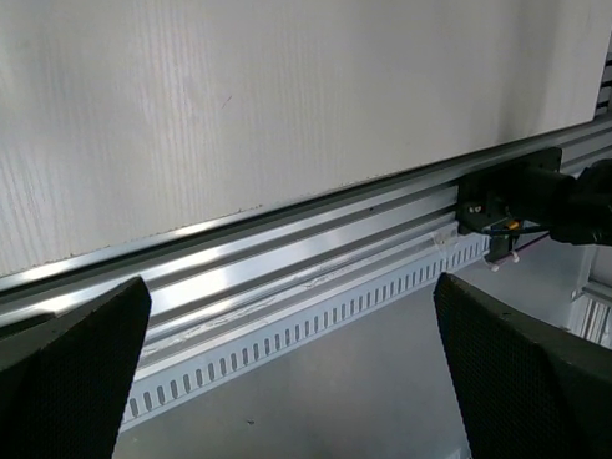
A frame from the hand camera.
farther item, point (307, 383) vs point (522, 222)	point (522, 222)
distance from camera to point (51, 55)	10.4in
point (573, 381) depth (from camera)	2.9in
farther from camera (point (38, 136) vs point (374, 154))	point (374, 154)
distance from point (478, 4) to point (573, 381)	18.7in
range to point (478, 4)	18.3in
